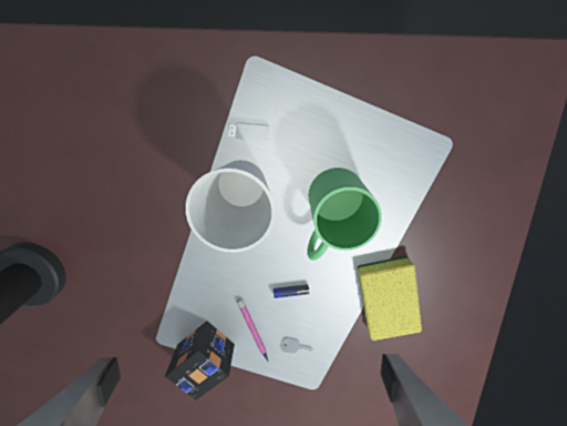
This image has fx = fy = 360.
The depth of the box at (x=200, y=361) is 47 cm.
From where the picture was taken, point (x=43, y=32) is about 39 cm away.
Out of the key at (x=292, y=345) and the plug at (x=249, y=131), closest to the camera is the plug.
The distance from the camera to the mug at (x=341, y=212) is 46 cm.
The distance from the camera to the cup at (x=232, y=208) is 44 cm.
The box at (x=200, y=361) lies at a distance from the plug at (x=249, y=131) of about 30 cm.
The estimated depth of the battery at (x=291, y=291) from the camera is 49 cm.
